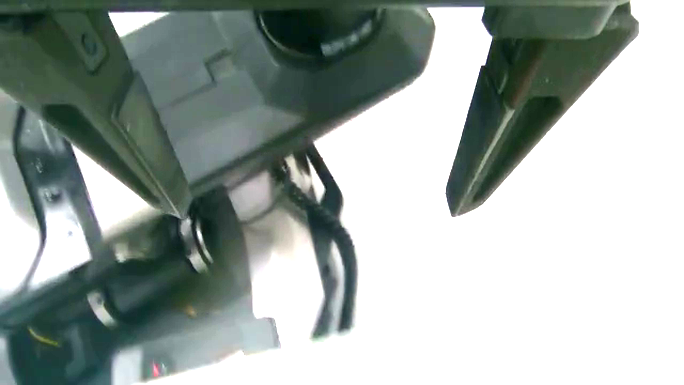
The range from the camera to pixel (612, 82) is 0.706 m.
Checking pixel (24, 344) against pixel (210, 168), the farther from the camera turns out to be pixel (24, 344).
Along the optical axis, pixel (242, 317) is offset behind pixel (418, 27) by 0.160 m.
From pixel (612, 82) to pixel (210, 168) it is 0.811 m.
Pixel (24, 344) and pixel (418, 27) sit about 0.584 m from each other.
